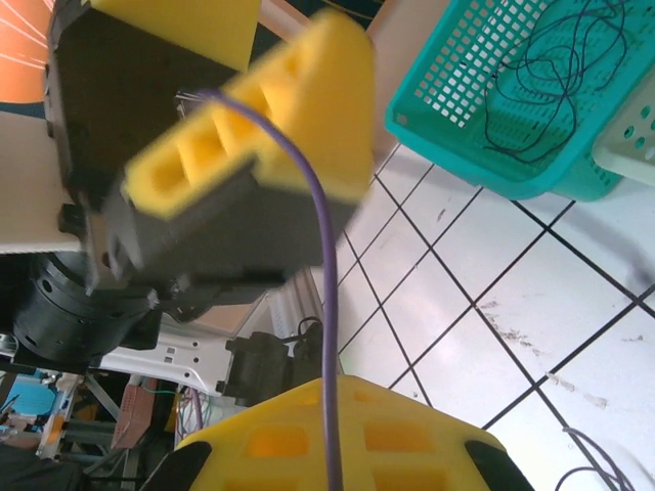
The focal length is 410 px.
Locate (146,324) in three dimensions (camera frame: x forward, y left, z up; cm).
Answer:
(20.2, 9.0, -3.8)

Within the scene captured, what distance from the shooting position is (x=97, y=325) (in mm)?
178

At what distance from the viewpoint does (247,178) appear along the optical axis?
0.084m

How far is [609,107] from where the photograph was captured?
0.247 m

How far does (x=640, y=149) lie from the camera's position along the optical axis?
278mm

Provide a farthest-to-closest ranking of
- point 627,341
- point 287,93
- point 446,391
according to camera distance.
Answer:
point 446,391
point 627,341
point 287,93

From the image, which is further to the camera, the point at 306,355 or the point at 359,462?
the point at 306,355

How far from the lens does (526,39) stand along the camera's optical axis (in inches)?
18.01

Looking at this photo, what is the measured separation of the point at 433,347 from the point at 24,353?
0.354 metres

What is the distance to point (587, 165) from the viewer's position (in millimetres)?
287

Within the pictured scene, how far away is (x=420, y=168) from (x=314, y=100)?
50.0 cm

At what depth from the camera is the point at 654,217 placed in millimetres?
302

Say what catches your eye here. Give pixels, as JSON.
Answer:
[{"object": "purple cord", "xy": [328, 307]}, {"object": "dark cable", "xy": [542, 72]}]

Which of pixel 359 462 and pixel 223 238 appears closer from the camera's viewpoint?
pixel 359 462

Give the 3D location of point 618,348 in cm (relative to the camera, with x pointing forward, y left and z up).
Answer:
(29.1, -21.2, -7.2)

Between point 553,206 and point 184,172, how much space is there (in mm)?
372

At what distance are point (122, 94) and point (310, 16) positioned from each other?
522 millimetres

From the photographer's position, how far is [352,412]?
7.2 cm
